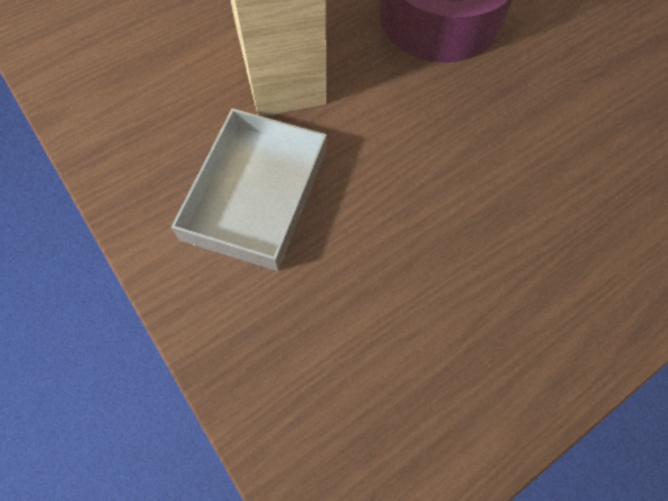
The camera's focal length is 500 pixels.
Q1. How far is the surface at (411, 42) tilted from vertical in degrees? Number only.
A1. 0

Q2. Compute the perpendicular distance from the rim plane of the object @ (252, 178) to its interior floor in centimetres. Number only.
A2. 2

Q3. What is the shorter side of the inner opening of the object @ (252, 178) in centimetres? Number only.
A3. 7

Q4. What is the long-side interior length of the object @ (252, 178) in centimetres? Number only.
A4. 10

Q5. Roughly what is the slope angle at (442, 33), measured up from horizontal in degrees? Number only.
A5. 90

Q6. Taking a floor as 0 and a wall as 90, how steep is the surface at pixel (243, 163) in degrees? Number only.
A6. 0

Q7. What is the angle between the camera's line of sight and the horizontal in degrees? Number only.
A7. 66

